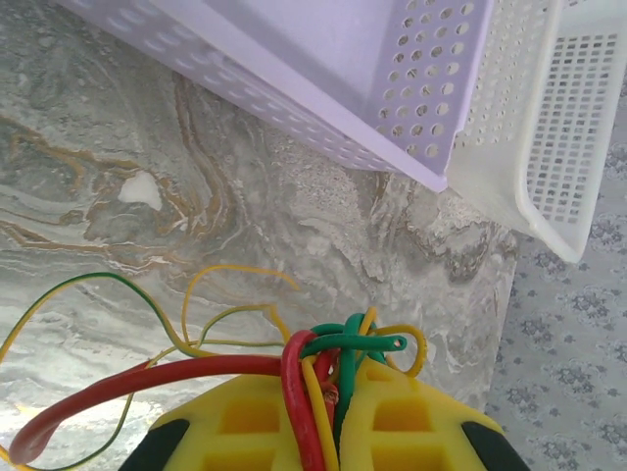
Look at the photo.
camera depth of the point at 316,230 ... 28.4 cm
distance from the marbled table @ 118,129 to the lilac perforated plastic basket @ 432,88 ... 19.9 cm
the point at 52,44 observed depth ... 15.9 cm
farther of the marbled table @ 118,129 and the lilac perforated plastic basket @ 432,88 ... The lilac perforated plastic basket
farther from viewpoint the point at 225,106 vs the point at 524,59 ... The point at 524,59
